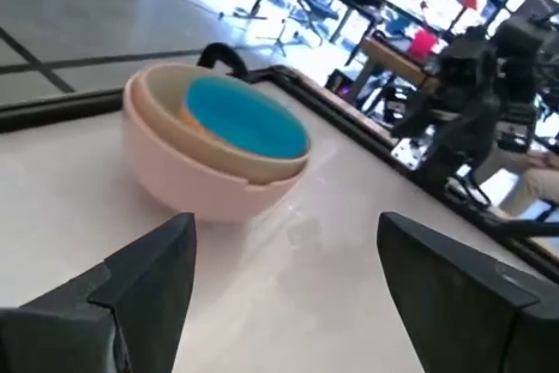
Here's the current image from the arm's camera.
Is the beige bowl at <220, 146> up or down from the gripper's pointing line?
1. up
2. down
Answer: 2
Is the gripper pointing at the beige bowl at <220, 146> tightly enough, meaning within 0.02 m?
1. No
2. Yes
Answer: 1
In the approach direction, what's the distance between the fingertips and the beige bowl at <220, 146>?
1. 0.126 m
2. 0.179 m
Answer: 2
